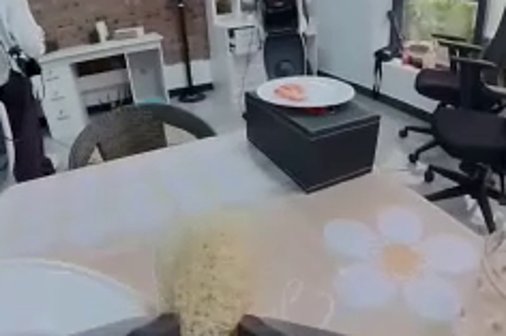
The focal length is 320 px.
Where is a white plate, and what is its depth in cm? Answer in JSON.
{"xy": [322, 90], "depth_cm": 49.5}
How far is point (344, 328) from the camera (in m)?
0.26
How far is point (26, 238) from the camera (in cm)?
41.1
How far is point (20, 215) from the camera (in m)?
0.46
